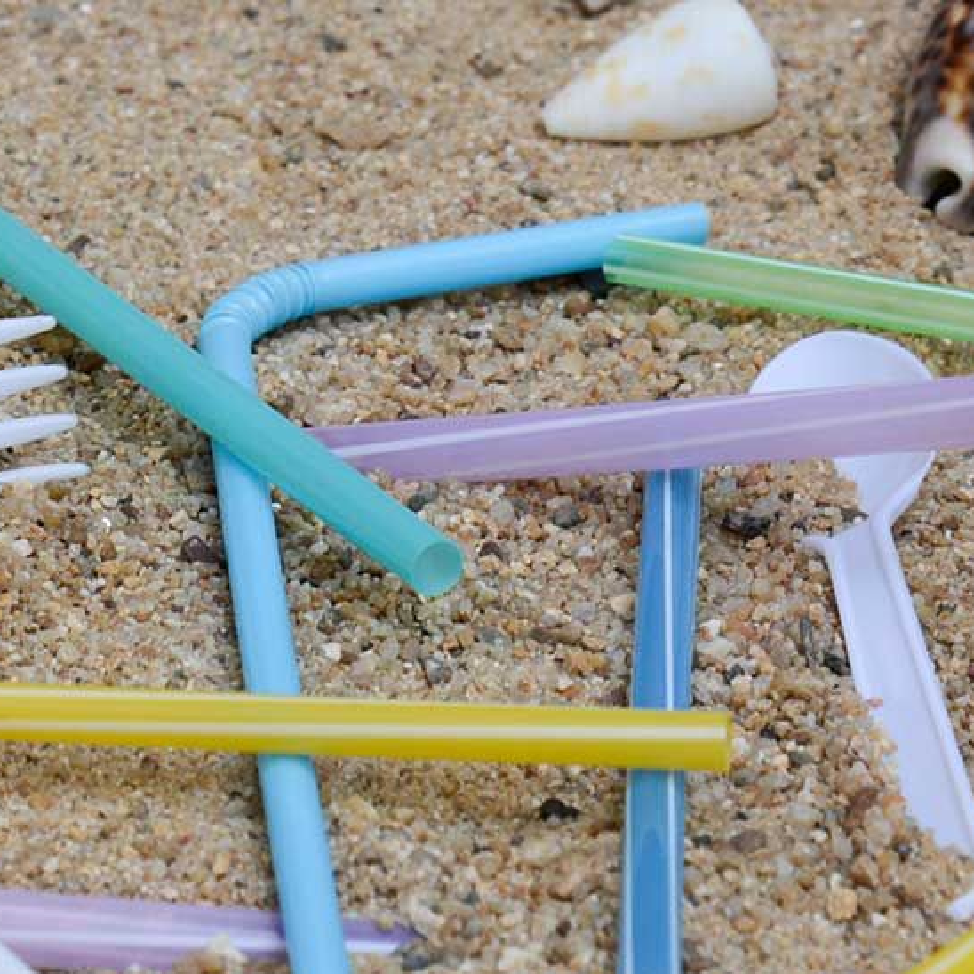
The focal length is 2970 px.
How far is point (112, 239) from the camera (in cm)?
45.4
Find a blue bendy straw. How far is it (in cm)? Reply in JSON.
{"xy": [269, 596], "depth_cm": 38.3}
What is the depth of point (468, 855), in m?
0.362
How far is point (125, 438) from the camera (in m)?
0.419
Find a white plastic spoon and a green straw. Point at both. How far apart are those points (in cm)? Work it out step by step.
White plastic spoon: pixel (893, 608), depth: about 39.0 cm
Green straw: pixel (109, 320), depth: about 41.5 cm
Offset in the image plane: about 11.1 cm
Depth offset = 41.5 - 39.0 = 2.5 cm
Total distance = sqrt(offset in the image plane^2 + depth offset^2) = sqrt(11.1^2 + 2.5^2) = 11.4 cm
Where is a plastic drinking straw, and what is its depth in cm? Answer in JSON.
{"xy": [130, 720], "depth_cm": 35.7}
